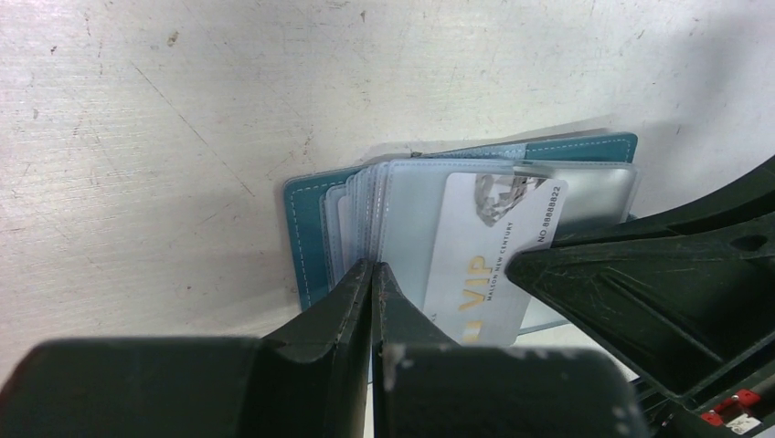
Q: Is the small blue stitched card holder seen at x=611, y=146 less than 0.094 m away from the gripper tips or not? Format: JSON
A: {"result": false}
